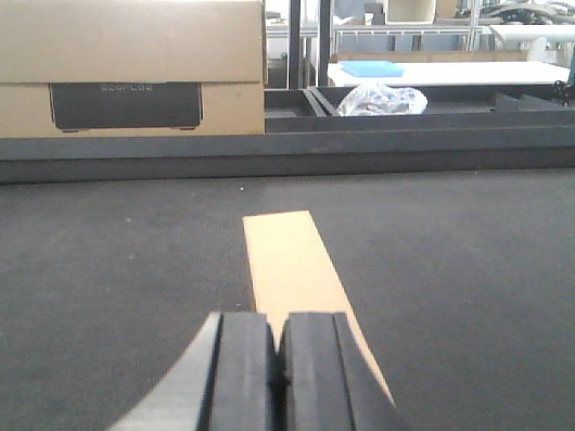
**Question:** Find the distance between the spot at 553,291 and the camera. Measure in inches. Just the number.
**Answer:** 23.9

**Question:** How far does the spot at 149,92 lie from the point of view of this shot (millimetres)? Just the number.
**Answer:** 885

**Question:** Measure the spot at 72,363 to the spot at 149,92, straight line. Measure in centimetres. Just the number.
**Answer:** 52.7

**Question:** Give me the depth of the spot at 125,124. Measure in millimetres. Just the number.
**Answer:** 897

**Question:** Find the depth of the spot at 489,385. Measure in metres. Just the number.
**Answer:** 0.465

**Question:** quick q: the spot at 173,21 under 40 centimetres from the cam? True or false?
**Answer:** False

